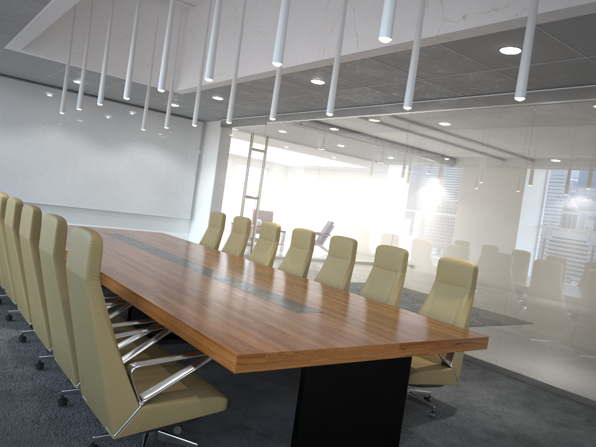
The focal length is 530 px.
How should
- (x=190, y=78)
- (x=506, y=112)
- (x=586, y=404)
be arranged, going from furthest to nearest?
(x=190, y=78) → (x=506, y=112) → (x=586, y=404)

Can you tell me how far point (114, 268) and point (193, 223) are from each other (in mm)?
8767

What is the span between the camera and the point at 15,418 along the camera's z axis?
358cm

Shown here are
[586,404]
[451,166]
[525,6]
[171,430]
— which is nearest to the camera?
[171,430]

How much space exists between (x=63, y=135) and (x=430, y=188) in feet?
26.6

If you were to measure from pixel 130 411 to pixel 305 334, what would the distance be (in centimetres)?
112

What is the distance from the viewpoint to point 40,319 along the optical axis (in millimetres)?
4288

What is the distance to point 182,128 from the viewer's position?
13.0 metres

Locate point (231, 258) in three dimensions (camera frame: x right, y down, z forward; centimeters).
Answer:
(-87, 46, 686)

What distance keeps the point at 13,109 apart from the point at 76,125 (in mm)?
1234

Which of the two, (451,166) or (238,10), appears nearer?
(451,166)

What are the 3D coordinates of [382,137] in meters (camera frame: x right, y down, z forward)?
(1.35, -1.38, 8.46)

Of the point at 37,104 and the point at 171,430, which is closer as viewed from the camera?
the point at 171,430

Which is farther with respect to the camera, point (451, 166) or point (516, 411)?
point (451, 166)

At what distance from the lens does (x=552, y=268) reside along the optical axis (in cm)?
611

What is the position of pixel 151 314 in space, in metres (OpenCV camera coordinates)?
(-1.01, 0.63, 3.64)

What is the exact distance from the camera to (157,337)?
12.1 ft

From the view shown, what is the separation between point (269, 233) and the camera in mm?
7596

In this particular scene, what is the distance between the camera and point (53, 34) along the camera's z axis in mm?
8382

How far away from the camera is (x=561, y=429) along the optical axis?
4.85 meters

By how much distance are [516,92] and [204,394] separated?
2859 mm

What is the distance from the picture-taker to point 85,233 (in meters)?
2.93

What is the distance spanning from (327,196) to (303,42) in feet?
10.8
